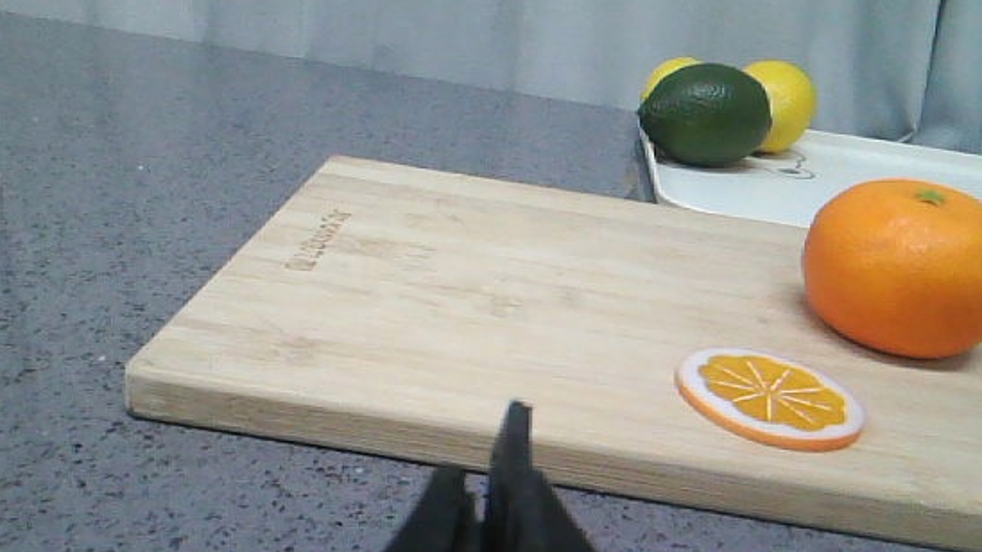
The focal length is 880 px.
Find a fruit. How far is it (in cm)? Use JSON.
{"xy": [911, 262], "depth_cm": 30.8}
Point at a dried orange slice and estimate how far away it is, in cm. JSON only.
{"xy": [771, 398], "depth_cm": 27.8}
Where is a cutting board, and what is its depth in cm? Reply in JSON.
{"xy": [405, 300], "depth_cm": 31.8}
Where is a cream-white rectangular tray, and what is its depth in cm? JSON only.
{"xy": [783, 187], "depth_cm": 58.3}
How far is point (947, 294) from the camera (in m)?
0.307
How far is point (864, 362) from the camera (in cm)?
32.3
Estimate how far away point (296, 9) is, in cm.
74.7
